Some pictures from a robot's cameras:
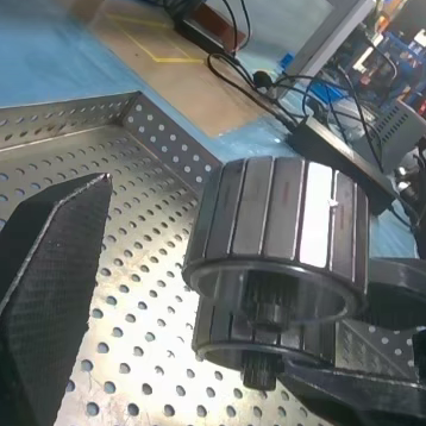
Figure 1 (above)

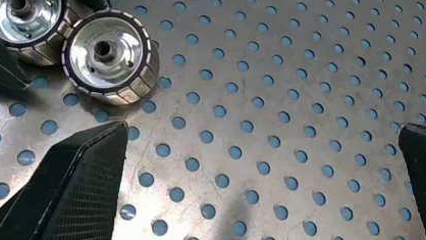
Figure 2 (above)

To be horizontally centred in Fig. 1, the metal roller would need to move left.
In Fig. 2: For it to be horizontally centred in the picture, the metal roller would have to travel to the right.
